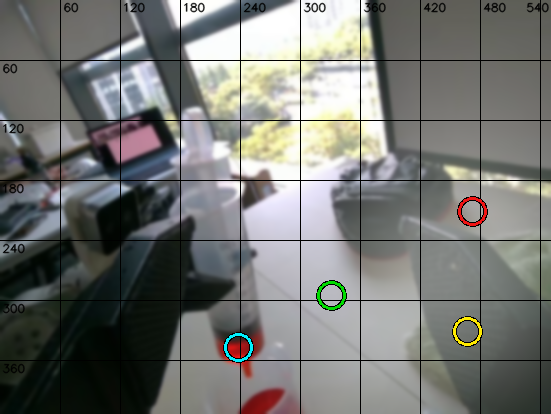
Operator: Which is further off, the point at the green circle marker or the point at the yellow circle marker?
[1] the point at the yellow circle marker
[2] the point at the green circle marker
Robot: [2] the point at the green circle marker
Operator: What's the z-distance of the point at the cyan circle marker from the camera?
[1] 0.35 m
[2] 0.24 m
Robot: [2] 0.24 m
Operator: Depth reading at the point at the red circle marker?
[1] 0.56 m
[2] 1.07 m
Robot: [1] 0.56 m
